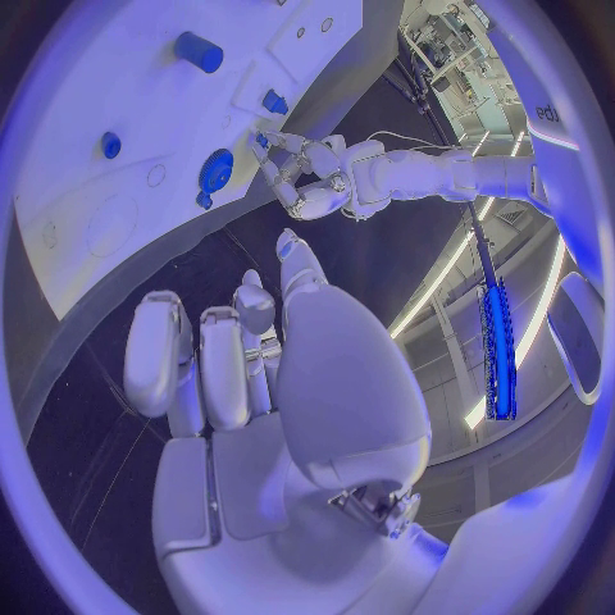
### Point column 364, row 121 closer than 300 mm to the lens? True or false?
false

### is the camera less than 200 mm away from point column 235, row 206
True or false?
false

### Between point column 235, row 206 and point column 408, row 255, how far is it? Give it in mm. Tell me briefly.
Looks like 1042 mm.

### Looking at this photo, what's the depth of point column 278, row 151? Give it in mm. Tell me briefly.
I'd say 350 mm.

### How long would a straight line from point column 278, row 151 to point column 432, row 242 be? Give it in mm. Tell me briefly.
About 1087 mm.

